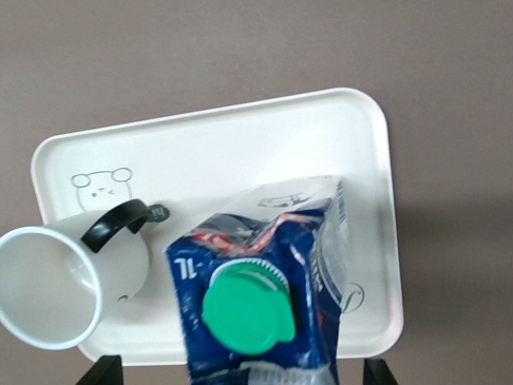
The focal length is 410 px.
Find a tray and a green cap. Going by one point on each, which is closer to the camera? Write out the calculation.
Tray: pixel (190, 162), depth ≈ 34.6 cm
Green cap: pixel (246, 313), depth ≈ 14.3 cm
Depths: 14.3 < 34.6
Closer: green cap
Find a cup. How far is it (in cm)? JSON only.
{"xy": [56, 276], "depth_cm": 34.8}
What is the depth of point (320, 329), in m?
0.14
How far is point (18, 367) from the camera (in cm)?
42.7
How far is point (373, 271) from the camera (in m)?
0.34
